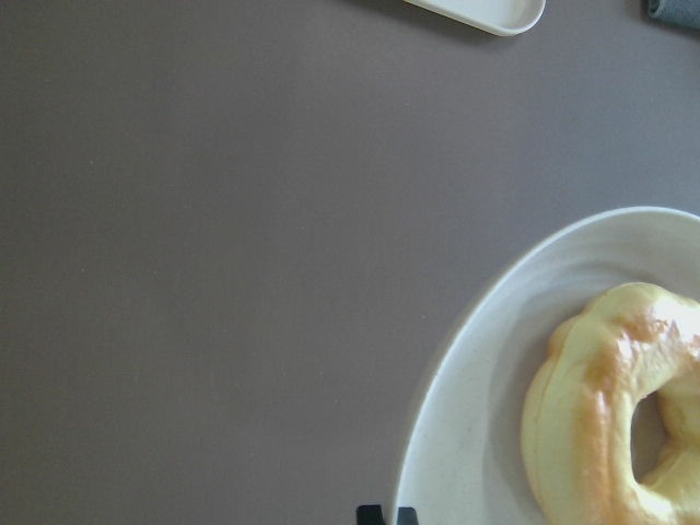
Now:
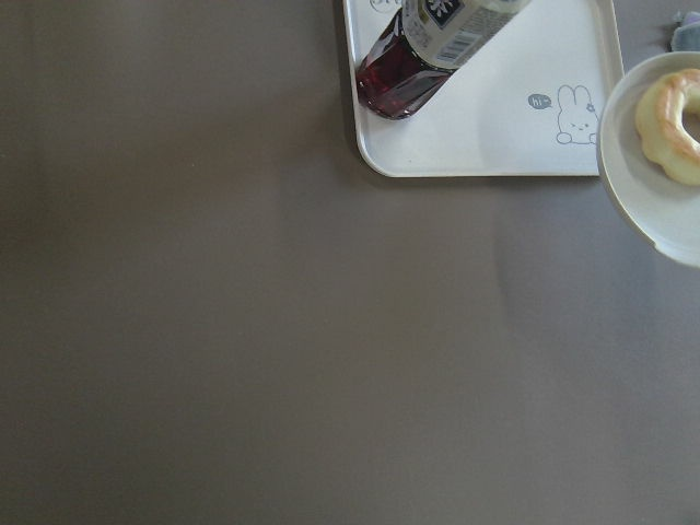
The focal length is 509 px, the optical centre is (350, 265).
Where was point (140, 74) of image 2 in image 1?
out of view
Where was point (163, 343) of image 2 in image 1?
out of view
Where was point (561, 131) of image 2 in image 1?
out of view
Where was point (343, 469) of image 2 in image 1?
out of view
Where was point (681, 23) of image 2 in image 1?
out of view
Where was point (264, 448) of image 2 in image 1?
out of view
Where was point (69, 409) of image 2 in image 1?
out of view
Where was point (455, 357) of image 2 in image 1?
[160, 208]
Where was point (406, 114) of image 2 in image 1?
out of view
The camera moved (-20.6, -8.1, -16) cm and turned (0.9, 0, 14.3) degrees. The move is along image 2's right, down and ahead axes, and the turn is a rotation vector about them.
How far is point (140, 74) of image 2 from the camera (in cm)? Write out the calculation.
Same point in image 1: out of view, so can't triangulate
Estimated depth ~ 40.1 cm
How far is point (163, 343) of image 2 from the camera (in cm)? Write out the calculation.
Same point in image 1: out of view, so can't triangulate
Estimated depth ~ 38.2 cm
